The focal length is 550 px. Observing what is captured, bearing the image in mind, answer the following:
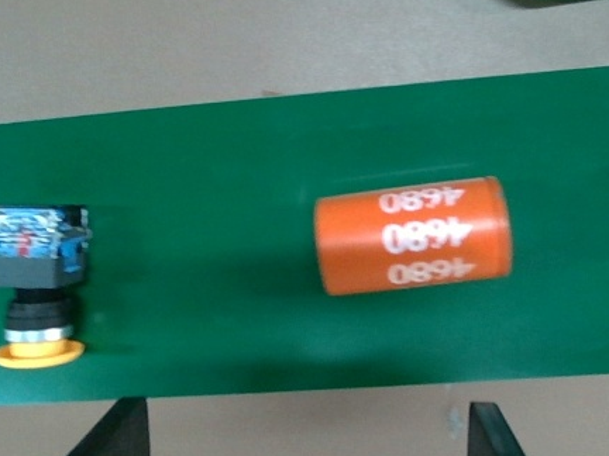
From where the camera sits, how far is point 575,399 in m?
0.33

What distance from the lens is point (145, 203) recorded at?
0.28 m

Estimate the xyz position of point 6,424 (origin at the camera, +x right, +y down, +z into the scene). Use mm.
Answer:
(-203, 134, 391)

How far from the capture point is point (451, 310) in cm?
26.0

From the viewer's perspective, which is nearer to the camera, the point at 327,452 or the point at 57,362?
the point at 57,362

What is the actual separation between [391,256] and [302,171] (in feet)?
0.22

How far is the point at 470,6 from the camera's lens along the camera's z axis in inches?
12.15

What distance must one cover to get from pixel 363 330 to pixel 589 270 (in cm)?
11.2

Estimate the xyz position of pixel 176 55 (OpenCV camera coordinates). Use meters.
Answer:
(-0.078, -0.106, 0.339)

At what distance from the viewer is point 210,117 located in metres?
0.27

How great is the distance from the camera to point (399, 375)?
0.878 feet

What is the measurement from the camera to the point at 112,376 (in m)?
0.29

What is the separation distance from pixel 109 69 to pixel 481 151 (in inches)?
9.21

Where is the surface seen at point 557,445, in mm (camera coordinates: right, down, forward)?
(162, 139, 337)

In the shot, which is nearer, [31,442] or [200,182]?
[200,182]

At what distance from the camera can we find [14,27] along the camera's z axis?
35.1 centimetres

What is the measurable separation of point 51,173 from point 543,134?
239 millimetres

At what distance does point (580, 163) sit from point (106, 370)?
0.26 metres

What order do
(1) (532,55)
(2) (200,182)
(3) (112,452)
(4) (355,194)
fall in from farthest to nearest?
(1) (532,55) → (2) (200,182) → (4) (355,194) → (3) (112,452)

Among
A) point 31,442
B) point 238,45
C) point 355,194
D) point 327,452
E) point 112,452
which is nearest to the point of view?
point 112,452

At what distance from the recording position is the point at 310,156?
261 mm

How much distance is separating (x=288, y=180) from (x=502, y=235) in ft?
0.34

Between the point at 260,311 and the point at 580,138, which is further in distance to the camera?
the point at 260,311
